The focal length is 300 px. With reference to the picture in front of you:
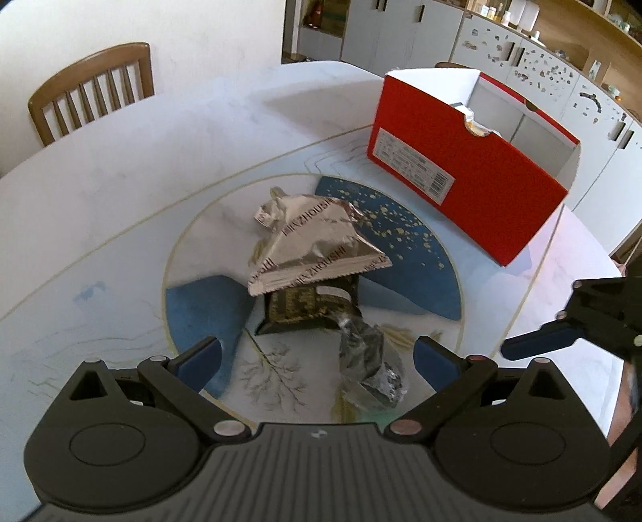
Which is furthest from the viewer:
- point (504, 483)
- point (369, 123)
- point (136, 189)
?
point (369, 123)

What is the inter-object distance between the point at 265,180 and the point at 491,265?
26.0 centimetres

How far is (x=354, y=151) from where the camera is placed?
1.179ft

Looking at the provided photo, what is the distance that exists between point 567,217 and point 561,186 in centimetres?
28.1

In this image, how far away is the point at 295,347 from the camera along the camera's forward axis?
21.1 centimetres

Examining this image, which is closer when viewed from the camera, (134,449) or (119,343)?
(134,449)

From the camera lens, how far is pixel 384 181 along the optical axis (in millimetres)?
331

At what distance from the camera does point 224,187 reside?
294 millimetres

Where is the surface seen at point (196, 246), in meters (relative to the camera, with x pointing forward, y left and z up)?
(0.250, 0.112, 0.019)

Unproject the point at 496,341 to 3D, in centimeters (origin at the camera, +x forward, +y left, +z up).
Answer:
(23.3, -16.0, -6.7)

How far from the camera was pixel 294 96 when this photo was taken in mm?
434

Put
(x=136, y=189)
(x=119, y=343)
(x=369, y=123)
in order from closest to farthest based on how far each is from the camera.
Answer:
1. (x=119, y=343)
2. (x=136, y=189)
3. (x=369, y=123)

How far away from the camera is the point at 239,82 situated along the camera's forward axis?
0.457 metres

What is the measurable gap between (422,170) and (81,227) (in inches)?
14.95

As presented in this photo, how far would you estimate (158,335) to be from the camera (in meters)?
0.200

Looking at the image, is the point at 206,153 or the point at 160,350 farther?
the point at 206,153

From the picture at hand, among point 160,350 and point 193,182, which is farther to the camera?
point 193,182

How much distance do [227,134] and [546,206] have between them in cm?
37.9

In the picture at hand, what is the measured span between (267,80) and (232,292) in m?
0.441

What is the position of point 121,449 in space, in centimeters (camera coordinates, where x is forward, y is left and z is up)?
(4.3, 4.2, -3.8)

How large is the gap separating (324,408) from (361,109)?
438 mm

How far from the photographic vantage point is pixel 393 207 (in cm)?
30.4

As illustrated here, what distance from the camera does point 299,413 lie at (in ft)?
0.610
